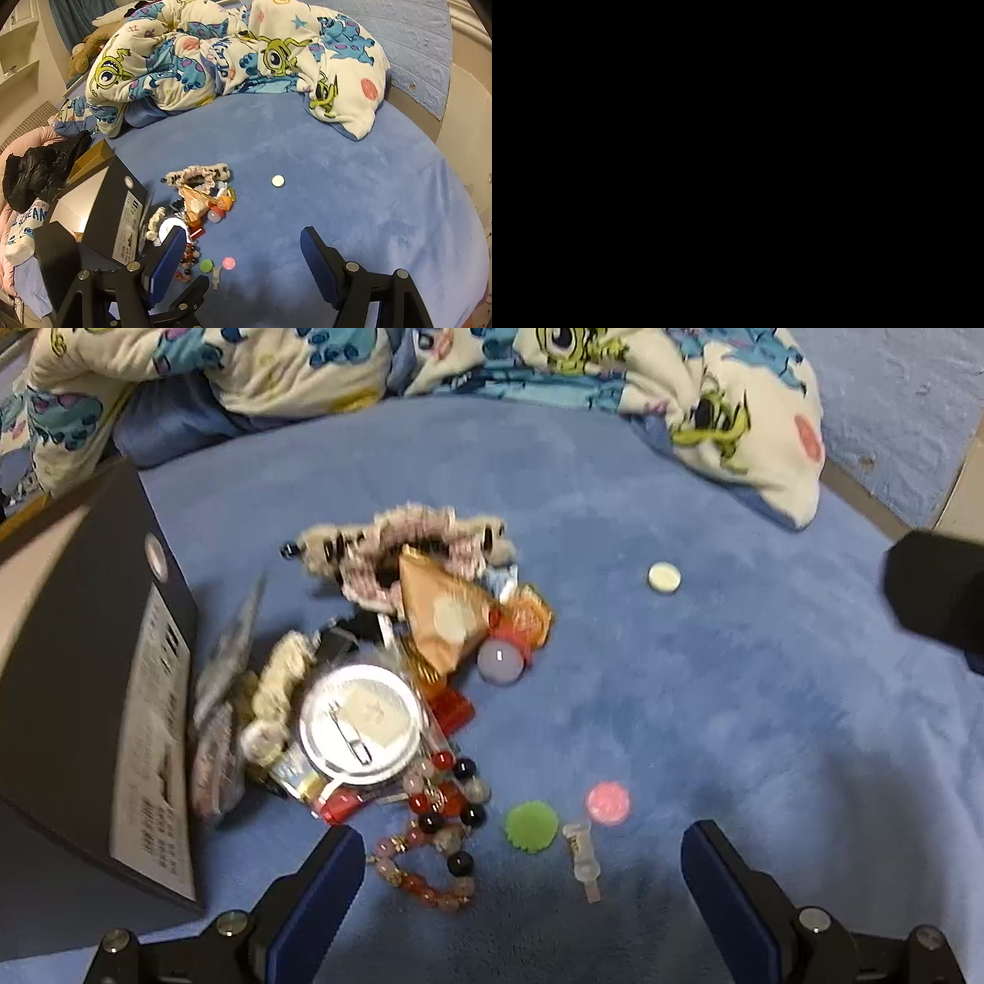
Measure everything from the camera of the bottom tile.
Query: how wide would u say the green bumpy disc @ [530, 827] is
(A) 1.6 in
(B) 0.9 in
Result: B
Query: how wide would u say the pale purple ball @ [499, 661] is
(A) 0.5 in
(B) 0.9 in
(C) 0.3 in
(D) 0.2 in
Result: B
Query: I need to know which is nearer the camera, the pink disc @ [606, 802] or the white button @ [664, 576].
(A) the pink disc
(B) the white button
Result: A
